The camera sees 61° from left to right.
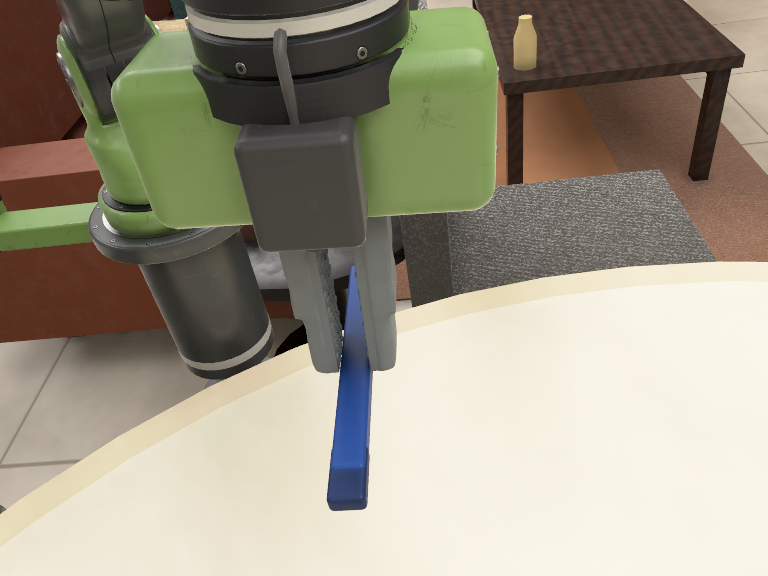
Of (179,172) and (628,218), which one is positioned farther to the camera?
(628,218)

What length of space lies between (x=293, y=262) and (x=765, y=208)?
2.194 m

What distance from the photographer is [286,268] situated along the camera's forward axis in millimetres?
236

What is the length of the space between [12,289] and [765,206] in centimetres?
219.8

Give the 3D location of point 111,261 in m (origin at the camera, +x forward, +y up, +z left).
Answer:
(1.588, 0.065, 0.667)

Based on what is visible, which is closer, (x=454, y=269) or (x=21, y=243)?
(x=21, y=243)

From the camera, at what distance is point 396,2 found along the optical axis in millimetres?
176

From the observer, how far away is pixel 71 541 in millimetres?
561

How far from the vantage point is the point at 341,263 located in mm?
1215

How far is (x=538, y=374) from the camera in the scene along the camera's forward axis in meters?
0.637

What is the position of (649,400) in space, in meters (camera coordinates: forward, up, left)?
(0.596, -0.103, -0.244)

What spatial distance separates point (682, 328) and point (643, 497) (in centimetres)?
20.8

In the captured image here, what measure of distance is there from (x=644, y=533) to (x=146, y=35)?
1.856 feet

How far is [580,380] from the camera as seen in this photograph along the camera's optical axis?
2.047ft

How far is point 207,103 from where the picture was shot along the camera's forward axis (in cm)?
18.3

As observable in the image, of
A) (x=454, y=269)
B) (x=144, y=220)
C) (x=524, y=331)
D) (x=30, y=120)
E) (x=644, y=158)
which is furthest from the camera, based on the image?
(x=644, y=158)

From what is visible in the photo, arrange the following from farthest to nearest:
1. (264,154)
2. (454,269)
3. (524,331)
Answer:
(454,269), (524,331), (264,154)

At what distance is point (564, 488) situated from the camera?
0.539 m

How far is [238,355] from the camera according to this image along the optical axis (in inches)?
29.04

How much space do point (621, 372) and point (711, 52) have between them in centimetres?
169.5

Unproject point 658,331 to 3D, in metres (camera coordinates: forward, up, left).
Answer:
(0.660, -0.044, -0.279)

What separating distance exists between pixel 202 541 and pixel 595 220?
37.18 inches

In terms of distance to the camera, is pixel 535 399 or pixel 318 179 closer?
pixel 318 179
